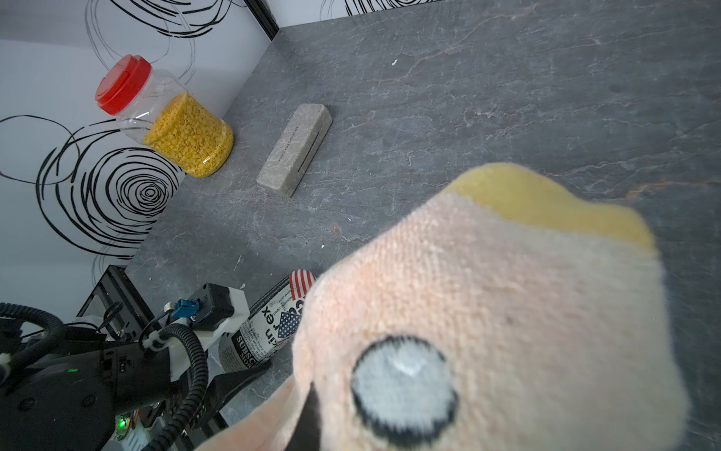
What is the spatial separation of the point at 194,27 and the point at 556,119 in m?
0.773

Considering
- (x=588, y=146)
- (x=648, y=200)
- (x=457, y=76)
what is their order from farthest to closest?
(x=457, y=76) > (x=588, y=146) > (x=648, y=200)

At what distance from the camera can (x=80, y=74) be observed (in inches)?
18.75

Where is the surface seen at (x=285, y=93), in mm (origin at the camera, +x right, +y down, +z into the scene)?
(-168, -273, 559)

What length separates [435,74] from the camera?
1.304 ft

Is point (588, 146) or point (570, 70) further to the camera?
point (570, 70)

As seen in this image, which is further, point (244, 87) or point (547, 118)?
point (244, 87)

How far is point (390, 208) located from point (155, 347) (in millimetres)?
291

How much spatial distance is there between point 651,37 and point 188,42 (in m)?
0.827

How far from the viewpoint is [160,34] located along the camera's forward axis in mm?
556

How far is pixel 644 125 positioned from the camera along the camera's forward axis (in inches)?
10.22

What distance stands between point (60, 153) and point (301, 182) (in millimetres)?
500

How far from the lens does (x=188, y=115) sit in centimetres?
47.8

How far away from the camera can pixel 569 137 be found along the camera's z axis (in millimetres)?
284

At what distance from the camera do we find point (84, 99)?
489mm

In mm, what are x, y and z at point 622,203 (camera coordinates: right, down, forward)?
(242, -19, 244)

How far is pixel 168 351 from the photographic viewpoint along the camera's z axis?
246 mm

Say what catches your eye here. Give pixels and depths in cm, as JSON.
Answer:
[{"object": "case", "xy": [271, 317], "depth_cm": 31.3}, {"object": "cloth", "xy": [488, 313], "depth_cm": 5.6}]
